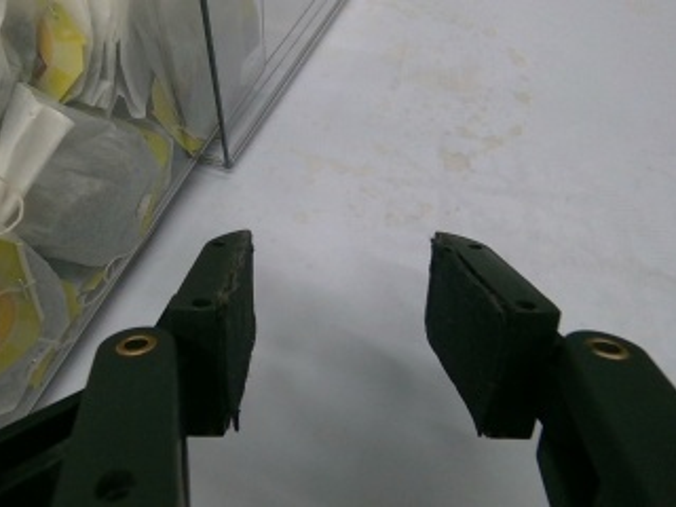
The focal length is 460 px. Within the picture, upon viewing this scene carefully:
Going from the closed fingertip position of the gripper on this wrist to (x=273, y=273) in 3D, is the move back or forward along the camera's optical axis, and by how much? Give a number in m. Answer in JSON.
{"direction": "forward", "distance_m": 0.021}

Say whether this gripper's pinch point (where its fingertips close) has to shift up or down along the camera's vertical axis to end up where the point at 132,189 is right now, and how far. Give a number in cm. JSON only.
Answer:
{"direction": "up", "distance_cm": 2.3}

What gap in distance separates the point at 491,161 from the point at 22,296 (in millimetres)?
147

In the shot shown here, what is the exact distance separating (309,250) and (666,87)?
171 millimetres

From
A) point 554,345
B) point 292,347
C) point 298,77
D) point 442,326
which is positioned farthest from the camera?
point 298,77

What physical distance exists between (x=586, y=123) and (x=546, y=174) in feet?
0.12

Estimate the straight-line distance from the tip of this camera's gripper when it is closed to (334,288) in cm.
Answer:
2.0

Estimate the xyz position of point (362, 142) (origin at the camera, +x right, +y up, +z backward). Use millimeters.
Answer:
(8, 40, -167)

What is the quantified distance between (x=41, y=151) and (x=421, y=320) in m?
0.10

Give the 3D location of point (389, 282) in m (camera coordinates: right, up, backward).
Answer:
(0.015, -0.008, -0.135)

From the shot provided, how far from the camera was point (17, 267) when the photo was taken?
0.08 m

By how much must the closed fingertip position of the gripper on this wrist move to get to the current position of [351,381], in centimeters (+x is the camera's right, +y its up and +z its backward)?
(0.3, -2.6, -0.5)

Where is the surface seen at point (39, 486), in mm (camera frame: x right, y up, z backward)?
(-36, -28, -52)

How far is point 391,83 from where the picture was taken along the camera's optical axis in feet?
0.62

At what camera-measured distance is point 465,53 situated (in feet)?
0.67

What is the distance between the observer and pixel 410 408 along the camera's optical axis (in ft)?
0.38

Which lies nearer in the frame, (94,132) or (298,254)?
(94,132)

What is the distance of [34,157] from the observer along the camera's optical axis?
8.3 cm

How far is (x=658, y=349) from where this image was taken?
13.0cm

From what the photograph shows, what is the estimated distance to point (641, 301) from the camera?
13.8cm

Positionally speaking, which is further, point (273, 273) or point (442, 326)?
point (273, 273)

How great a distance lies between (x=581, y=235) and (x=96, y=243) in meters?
0.14

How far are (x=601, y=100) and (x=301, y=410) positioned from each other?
0.17 meters

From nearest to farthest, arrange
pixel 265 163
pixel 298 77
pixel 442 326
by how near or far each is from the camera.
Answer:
pixel 442 326, pixel 265 163, pixel 298 77

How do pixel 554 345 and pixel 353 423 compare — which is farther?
pixel 353 423

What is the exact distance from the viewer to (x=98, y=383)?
56 millimetres

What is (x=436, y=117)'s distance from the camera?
17.8 cm
